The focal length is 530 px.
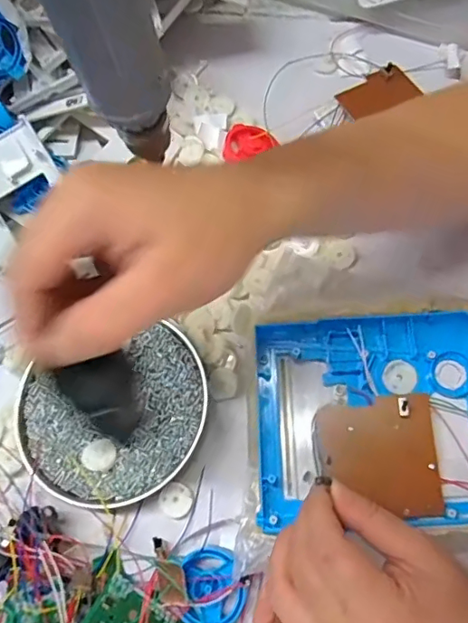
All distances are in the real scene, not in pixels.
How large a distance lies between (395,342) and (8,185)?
31.4cm

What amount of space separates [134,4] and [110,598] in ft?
1.091

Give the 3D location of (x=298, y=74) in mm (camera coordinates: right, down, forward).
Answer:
(60, -219, 476)

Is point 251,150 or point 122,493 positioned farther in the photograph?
point 251,150

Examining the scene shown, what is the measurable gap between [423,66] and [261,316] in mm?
282

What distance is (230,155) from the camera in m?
0.435

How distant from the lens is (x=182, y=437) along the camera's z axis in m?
0.383

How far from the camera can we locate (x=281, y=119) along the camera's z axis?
46.6 cm

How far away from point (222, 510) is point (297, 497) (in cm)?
6.1

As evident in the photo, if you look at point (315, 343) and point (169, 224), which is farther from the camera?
point (315, 343)

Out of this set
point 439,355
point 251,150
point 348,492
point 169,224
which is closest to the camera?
point 169,224

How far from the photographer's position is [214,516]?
1.217 feet

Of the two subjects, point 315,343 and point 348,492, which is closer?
point 348,492

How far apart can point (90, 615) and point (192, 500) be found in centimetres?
9.0

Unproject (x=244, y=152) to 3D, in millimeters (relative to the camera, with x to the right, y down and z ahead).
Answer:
(10, -133, 435)

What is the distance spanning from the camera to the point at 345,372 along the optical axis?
0.358 meters

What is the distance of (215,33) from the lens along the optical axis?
51.3cm

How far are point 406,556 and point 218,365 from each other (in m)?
0.185

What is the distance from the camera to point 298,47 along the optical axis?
1.660ft

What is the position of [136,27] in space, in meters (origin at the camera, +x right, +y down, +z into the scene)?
(-0.034, -0.101, 0.186)

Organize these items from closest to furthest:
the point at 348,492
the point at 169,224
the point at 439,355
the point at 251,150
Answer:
the point at 169,224, the point at 348,492, the point at 439,355, the point at 251,150

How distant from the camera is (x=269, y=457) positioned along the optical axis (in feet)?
1.154

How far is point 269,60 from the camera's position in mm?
512
